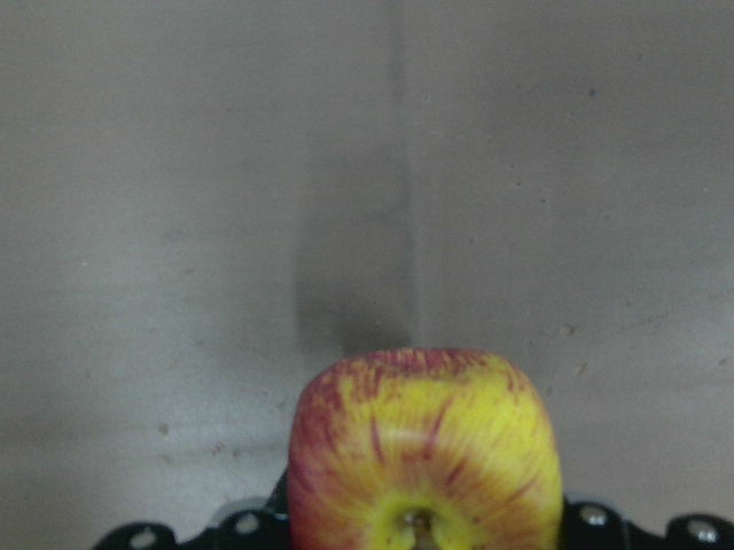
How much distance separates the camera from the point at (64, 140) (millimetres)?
165
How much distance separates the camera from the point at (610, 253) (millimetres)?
173
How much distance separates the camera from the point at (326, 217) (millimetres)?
169
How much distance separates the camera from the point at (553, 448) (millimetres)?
125
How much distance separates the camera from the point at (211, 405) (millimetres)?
175
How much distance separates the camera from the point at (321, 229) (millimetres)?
170
